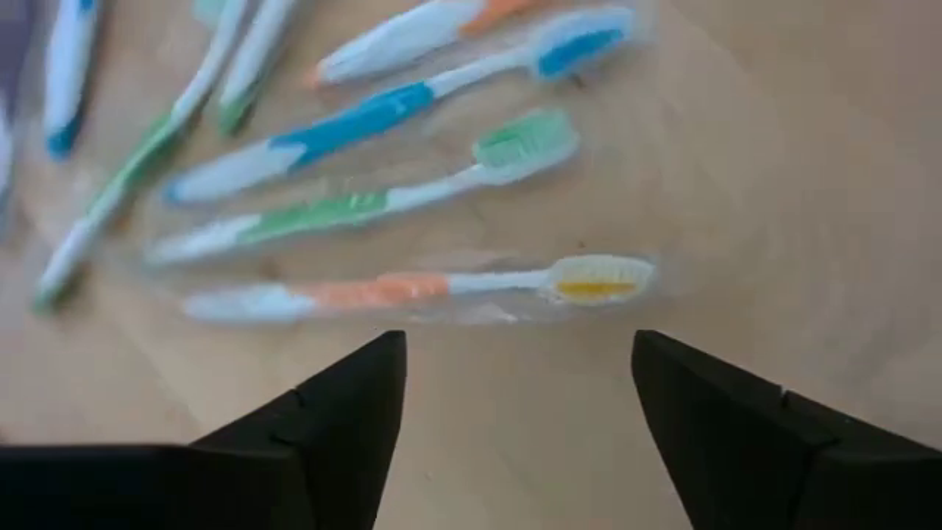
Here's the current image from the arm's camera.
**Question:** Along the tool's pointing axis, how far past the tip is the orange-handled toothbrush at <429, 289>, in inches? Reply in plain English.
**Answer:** Around 2.4 in to go.

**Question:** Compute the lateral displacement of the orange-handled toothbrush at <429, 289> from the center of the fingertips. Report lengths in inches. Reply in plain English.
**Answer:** Around 1.0 in left.

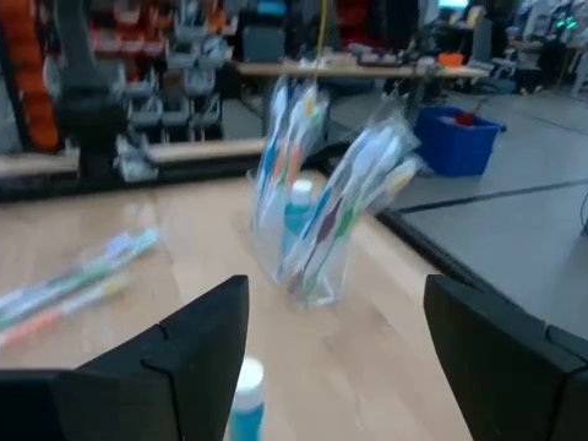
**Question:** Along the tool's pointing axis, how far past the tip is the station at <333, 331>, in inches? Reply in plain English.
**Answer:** Around 9.1 in to go.

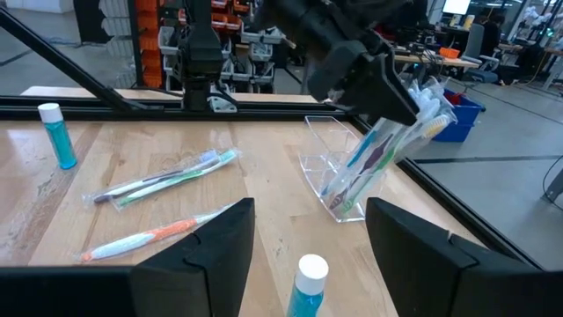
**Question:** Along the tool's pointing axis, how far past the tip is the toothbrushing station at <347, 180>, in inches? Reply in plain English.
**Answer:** Around 9.8 in to go.

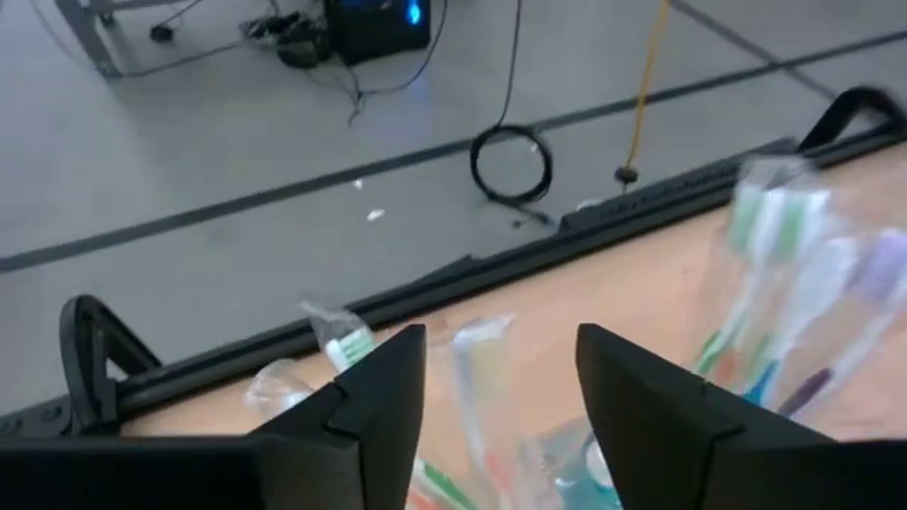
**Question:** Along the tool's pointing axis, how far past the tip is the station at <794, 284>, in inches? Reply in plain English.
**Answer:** Around 2.6 in to go.

